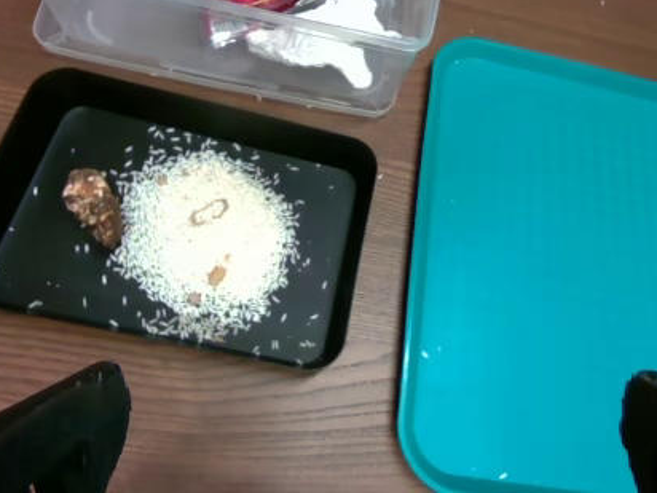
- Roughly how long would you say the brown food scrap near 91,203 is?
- 6.0 centimetres.
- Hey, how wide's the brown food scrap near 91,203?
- 3.0 centimetres.
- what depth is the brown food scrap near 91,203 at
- 37.4 centimetres.
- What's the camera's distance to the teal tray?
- 45.1 centimetres.
